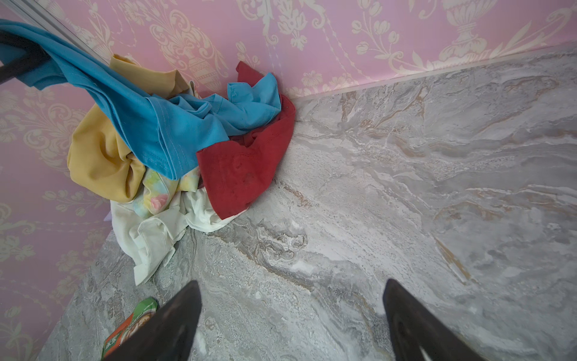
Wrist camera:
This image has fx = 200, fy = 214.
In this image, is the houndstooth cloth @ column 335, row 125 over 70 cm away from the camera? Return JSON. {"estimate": null}
